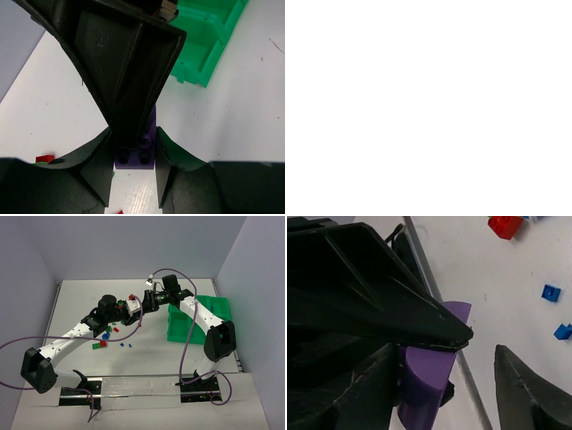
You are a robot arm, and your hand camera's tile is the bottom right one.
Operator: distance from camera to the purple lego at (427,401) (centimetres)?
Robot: 12.7 cm
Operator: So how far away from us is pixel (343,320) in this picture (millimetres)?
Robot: 131 mm
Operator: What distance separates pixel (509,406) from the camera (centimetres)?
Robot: 9.9 cm
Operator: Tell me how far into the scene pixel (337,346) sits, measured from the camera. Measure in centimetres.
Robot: 17.9 cm
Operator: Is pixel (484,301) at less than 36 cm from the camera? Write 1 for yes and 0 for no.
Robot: 0
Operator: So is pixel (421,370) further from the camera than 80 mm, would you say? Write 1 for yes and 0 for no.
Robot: 1
